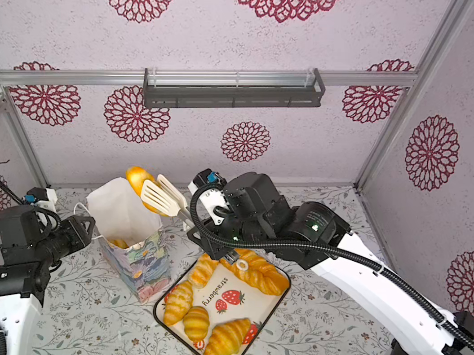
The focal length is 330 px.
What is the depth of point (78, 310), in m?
0.936
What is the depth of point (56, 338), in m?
0.885
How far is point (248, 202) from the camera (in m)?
0.476
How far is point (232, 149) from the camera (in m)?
1.179
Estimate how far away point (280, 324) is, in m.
0.911
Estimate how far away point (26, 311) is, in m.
0.482
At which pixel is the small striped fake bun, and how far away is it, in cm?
(196, 321), 87.0 cm
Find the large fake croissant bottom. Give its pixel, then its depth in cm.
(225, 339), 83.0 cm
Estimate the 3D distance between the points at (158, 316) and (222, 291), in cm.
19.8
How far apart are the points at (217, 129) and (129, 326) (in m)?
0.676
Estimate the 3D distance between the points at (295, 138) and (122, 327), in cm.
82.1
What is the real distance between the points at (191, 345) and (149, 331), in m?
0.121
